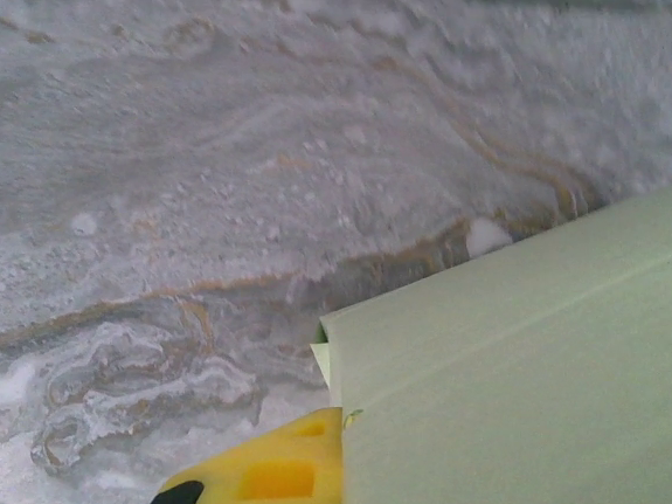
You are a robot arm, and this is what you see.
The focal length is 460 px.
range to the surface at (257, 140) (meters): 0.204
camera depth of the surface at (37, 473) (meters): 0.202
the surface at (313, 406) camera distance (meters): 0.208
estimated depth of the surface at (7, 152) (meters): 0.199
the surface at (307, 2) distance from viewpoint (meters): 0.204
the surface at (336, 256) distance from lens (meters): 0.207
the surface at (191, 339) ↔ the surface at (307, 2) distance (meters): 0.159
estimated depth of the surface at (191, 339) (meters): 0.205
